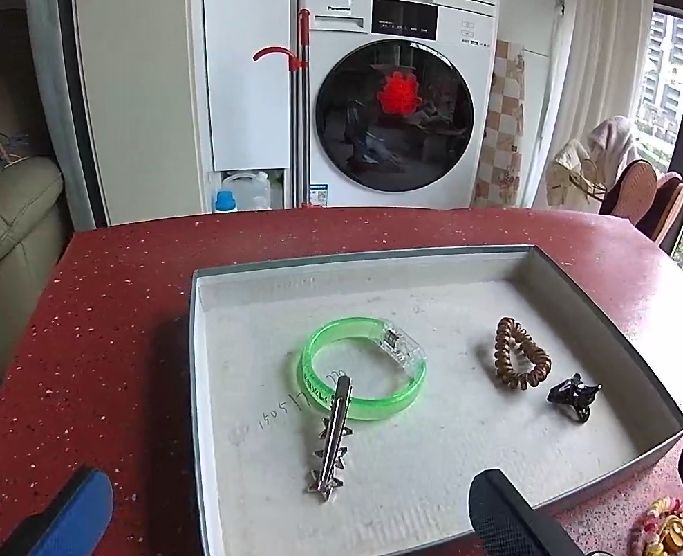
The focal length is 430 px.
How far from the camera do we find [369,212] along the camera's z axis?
0.460 metres

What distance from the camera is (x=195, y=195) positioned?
98.7 cm

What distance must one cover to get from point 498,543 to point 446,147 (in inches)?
52.93

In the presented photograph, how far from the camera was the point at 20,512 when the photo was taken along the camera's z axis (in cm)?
15.3

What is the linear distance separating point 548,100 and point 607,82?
432 mm

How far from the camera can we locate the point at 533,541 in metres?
0.071

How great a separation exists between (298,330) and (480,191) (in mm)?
1353

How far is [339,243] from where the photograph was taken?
1.315 ft

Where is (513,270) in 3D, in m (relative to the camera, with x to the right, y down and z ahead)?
(0.154, -0.011, 0.361)

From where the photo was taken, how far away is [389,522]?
0.177 m

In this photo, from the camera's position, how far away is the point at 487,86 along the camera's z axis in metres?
1.210

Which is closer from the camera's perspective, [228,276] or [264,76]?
[228,276]

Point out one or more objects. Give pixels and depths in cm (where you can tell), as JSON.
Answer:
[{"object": "brown spiral hair tie", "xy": [520, 354]}, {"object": "silver spiked hair clip", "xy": [330, 441], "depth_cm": 19.9}, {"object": "green bangle", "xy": [363, 368]}, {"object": "grey shallow box", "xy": [609, 330], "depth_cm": 27.5}, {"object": "washing machine", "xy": [393, 102], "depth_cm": 119.9}]

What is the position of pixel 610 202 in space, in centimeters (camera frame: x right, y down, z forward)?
(67.6, -21.4, 90.8)

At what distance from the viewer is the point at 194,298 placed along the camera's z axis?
255mm

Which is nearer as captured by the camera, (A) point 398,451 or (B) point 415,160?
(A) point 398,451

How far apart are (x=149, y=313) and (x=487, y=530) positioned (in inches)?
11.09

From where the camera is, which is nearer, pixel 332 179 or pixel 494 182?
pixel 332 179
